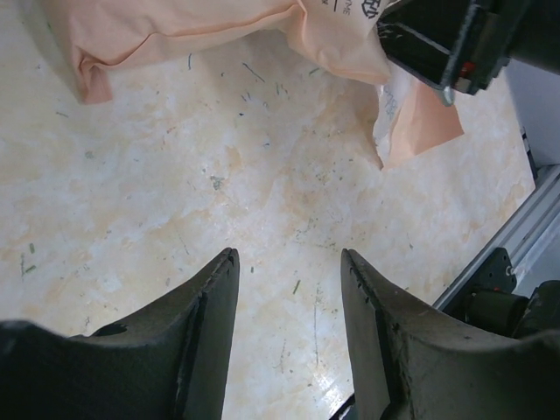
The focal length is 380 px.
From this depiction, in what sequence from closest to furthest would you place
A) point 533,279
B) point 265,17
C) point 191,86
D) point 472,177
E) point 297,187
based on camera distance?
point 265,17 < point 191,86 < point 297,187 < point 472,177 < point 533,279

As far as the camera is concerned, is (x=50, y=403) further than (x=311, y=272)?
No

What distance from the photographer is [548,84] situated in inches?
21.83

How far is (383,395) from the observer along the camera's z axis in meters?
0.079

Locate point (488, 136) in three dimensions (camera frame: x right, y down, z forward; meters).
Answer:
(0.286, -0.101, 0.507)

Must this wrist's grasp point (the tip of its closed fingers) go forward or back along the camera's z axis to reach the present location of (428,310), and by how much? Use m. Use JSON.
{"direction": "back", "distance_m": 0.060}

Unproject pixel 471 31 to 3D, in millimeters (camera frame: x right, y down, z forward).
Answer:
(110, -103, 213)

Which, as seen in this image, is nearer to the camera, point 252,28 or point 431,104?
point 252,28

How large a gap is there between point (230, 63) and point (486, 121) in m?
0.371

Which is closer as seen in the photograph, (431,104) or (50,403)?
(50,403)

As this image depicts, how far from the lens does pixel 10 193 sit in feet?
0.802

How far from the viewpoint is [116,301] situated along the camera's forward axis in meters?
0.279

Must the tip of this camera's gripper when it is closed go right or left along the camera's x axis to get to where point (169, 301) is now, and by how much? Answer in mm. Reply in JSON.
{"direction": "left", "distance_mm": 31}

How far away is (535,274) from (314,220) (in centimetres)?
43.4

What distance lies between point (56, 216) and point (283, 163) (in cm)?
18.3

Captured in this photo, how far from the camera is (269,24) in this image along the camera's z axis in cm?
24.8

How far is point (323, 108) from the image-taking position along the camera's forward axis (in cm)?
36.6

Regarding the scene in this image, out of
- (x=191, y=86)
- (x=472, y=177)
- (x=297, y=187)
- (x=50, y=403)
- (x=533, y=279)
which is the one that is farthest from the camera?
(x=533, y=279)

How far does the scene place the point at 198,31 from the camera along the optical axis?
0.792ft

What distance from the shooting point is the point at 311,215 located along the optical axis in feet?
1.193

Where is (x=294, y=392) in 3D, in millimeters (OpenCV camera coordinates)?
(14, 175, 360)

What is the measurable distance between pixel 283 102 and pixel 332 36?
110 mm

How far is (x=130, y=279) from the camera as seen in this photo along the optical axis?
0.927 feet

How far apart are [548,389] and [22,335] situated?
49mm

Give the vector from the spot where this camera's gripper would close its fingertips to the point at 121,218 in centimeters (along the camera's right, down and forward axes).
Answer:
(-12.0, -1.3, 12.9)

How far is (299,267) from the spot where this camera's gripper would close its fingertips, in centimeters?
21.3

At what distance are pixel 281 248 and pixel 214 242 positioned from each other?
0.064 metres
